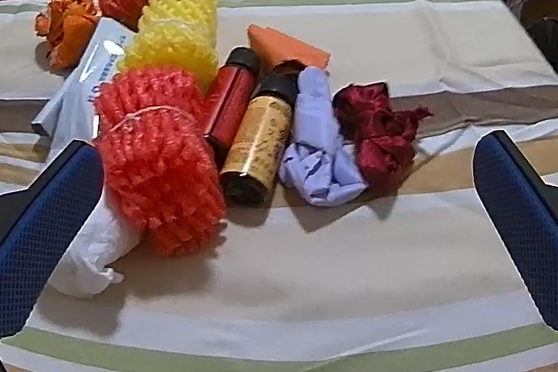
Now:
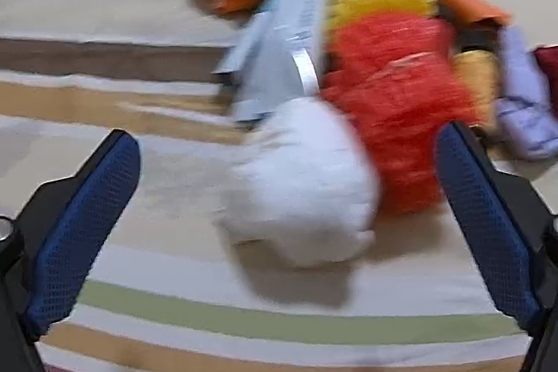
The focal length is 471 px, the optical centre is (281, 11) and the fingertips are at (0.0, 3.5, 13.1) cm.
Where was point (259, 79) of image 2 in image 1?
[61, 130]
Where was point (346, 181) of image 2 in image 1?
[89, 223]
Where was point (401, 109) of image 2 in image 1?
[121, 161]
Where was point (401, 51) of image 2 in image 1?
[143, 104]
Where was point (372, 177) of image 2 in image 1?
[117, 219]
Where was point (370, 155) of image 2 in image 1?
[115, 200]
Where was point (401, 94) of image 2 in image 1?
[123, 146]
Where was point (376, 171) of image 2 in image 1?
[122, 215]
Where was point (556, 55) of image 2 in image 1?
[371, 94]
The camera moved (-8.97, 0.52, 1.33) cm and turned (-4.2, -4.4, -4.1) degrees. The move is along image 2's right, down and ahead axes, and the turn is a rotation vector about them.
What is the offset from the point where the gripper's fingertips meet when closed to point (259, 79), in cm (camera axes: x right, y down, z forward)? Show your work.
In image 1: (61, 130)
Lens distortion: too large to triangulate
Estimated depth ≈ 22.0 cm
Right of the camera = (x - centre x) × depth / focal length = (259 - 281) × 22.0 / 471 = -1.0 cm
Down from the camera = (y - centre y) × depth / focal length = (79 - 11) × 22.0 / 471 = 3.2 cm
From the fingertips = (right, down, depth) - fingertips = (-1.0, 3.2, 22.0) - (0.0, 3.5, 13.1) = (-1.0, -0.3, 8.9) cm
If I closed now, would that point be between the fingertips? no
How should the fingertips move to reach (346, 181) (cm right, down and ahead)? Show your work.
In image 1: (89, 223)
Lens distortion: too large to triangulate
Estimated depth ≈ 15.2 cm
Right of the camera ≈ 2.2 cm
Down from the camera ≈ 5.8 cm
From the fingertips = (right, down, depth) - fingertips = (2.2, 5.8, 15.2) - (0.0, 3.5, 13.1) = (2.2, 2.3, 2.1) cm
If I closed now, would that point be between the fingertips? no
